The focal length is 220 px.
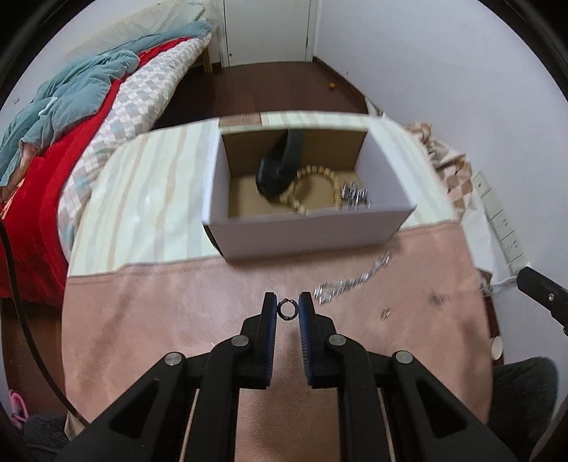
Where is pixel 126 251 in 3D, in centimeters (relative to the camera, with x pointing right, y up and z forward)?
(-19.2, -1.1, 21.2)

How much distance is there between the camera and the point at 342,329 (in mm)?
187

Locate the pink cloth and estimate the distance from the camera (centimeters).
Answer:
[178,320], 18.4 centimeters

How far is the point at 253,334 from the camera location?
0.09 meters

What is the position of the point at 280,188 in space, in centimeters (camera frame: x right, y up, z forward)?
(-0.6, 5.7, 22.9)

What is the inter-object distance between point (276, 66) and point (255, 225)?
7.159 feet

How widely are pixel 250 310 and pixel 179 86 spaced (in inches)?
81.58

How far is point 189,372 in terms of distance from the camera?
6.5cm

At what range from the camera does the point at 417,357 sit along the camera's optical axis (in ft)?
0.56

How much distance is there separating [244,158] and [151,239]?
0.15m

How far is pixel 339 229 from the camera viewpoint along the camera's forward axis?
0.19 meters

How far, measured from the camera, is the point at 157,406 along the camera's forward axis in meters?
0.04

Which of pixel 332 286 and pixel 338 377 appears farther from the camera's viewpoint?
pixel 332 286

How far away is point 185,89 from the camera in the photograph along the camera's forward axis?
4.416ft

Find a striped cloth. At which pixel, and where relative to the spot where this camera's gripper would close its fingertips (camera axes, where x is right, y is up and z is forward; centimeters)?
[142,199], offset (-19.5, 9.2, 11.7)

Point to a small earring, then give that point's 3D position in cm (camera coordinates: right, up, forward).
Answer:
(385, 313), at (10.1, -7.3, 19.5)

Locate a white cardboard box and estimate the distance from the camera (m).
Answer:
(305, 233), 0.184 m

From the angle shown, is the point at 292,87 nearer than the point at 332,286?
No

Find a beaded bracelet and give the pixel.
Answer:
(320, 174)

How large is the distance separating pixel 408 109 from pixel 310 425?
1.26 m

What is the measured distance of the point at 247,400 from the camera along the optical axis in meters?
0.15

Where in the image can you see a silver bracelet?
(355, 283)

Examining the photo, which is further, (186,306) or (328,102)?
(328,102)
